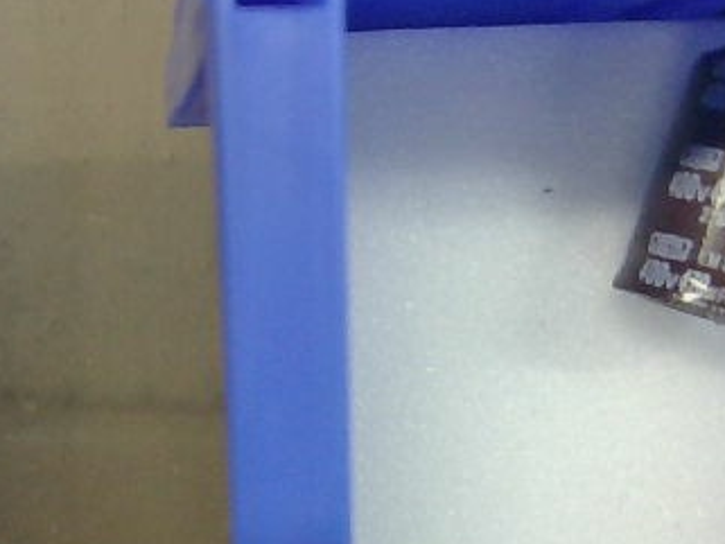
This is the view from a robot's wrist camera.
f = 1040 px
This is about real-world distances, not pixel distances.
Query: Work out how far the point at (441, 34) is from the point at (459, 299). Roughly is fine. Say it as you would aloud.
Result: Sixty-eight millimetres.
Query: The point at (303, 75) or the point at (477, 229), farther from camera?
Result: The point at (477, 229).
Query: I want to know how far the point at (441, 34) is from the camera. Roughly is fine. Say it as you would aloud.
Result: Two hundred seventy-seven millimetres.
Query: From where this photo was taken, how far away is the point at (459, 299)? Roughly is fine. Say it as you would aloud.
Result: Two hundred eighty-four millimetres.
